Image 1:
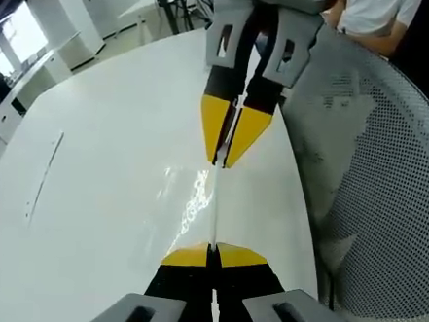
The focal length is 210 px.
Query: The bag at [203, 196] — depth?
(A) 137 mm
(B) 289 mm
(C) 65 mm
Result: B
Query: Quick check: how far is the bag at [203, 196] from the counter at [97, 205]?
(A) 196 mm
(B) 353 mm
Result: A
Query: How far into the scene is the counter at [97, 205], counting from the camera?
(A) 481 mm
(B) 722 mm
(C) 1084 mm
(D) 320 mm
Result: D
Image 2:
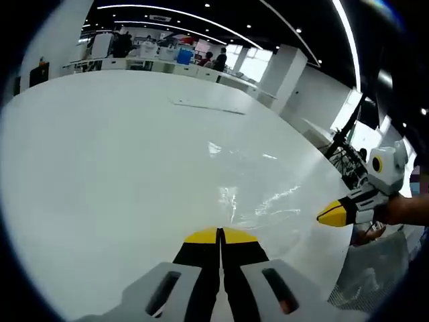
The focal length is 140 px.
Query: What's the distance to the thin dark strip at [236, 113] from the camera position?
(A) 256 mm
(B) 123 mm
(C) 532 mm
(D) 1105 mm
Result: C
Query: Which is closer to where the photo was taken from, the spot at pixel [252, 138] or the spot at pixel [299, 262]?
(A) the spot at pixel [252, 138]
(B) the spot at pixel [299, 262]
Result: B
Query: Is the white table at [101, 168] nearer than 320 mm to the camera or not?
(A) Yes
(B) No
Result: A
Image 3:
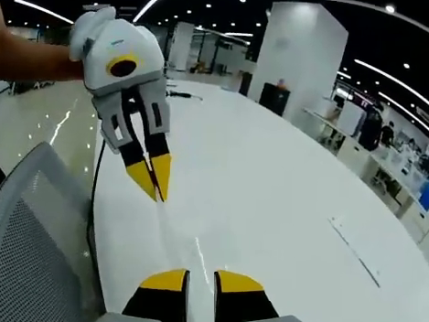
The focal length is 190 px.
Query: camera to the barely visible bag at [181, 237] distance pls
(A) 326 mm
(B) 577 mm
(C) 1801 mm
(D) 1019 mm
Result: A
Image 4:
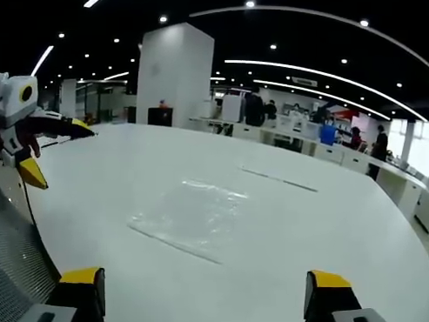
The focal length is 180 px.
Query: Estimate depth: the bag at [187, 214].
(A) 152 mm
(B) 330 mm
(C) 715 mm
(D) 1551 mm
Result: B
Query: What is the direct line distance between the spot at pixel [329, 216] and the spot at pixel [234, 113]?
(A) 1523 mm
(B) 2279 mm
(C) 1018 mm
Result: B
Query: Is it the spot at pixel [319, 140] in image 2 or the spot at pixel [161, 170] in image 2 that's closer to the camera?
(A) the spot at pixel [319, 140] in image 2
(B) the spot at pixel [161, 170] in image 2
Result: B
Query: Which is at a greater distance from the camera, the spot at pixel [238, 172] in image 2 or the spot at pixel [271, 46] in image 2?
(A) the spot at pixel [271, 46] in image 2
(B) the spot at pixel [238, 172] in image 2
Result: A
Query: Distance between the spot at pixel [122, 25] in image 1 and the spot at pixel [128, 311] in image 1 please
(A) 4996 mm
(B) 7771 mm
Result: A
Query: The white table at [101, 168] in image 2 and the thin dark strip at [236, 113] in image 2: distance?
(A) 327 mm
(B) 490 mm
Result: B
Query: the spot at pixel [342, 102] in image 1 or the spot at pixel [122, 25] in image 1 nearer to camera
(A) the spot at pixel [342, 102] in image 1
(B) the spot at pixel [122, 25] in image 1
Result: A
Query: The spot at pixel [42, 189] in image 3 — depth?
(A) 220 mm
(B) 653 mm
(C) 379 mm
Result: A
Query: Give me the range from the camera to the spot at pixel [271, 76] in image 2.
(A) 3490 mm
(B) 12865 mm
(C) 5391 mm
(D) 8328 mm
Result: A
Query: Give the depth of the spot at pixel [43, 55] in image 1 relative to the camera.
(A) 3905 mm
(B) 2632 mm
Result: B
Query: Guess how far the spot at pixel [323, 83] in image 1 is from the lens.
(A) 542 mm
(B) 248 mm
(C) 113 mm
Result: B
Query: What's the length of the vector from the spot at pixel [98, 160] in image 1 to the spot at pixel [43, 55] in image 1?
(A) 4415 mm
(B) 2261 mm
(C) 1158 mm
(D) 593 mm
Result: A
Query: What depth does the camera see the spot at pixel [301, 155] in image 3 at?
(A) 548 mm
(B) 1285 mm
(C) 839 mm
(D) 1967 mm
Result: C
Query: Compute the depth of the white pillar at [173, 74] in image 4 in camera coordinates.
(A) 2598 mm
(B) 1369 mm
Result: A
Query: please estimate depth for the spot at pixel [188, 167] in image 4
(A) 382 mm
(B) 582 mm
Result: B
